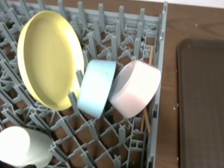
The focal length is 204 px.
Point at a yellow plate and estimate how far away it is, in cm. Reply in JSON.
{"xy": [49, 58], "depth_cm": 38.9}
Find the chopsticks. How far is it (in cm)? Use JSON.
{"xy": [146, 114], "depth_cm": 37.6}
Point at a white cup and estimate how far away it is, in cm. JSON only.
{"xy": [21, 147], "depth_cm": 31.8}
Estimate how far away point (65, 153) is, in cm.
41.1
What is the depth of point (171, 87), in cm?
50.0
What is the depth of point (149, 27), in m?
0.582
